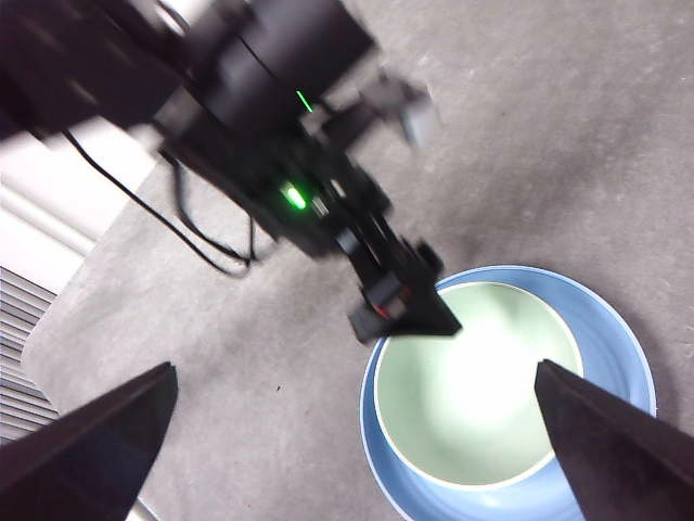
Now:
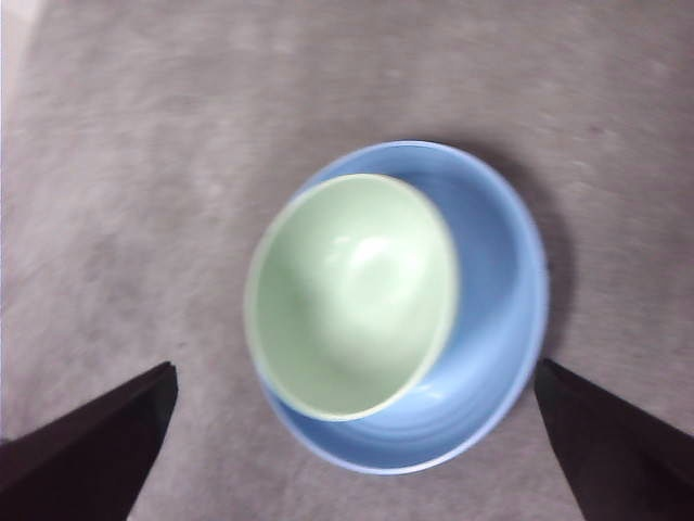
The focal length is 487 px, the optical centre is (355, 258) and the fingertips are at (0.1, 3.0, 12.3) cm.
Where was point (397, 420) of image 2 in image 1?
[461, 505]
